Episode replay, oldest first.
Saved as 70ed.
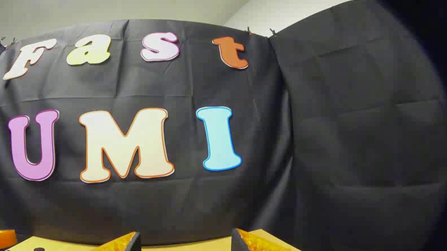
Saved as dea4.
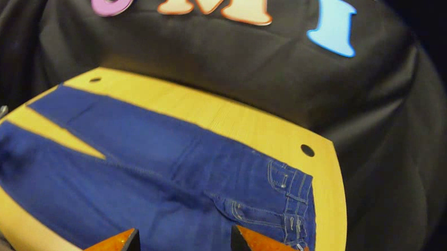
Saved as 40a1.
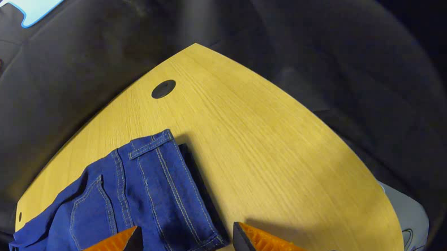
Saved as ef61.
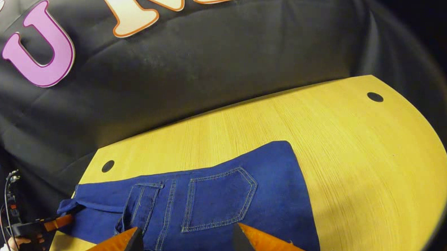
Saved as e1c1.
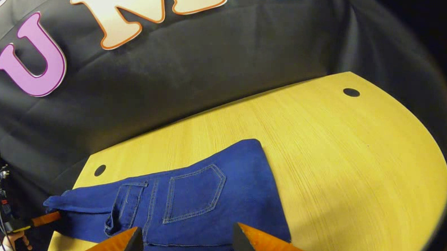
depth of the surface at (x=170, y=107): 55.8 centimetres.
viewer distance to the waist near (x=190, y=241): 21.6 centimetres.
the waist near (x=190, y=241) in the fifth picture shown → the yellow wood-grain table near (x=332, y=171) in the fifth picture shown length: 28.6 centimetres.
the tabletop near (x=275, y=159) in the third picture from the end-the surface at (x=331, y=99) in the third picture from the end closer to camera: The tabletop near (x=275, y=159) in the third picture from the end.
